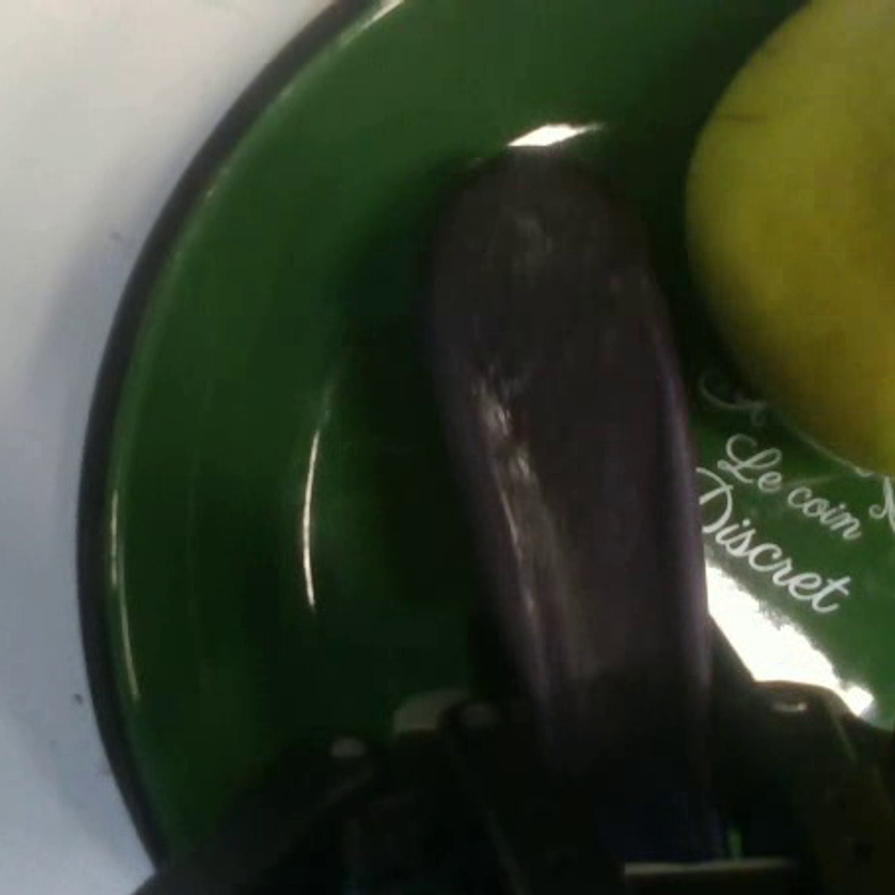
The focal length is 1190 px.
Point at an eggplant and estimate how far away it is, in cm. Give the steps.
Pixel: (572, 493)
Edges: (474, 532), (694, 486)
Size in the image = sqrt((694 - 474)**2 + (532 - 486)**2) = 225 px
Physical size ~ 3.0 cm
Depth = focal length * physical size / size in the image = 1190 * 3.0 / 225 = 15.9 cm
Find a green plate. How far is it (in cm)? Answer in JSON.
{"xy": [235, 493], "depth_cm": 20.1}
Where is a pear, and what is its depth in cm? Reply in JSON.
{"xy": [866, 215], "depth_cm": 16.2}
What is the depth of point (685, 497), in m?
0.157
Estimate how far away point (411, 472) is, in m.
0.209
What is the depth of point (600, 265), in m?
0.160
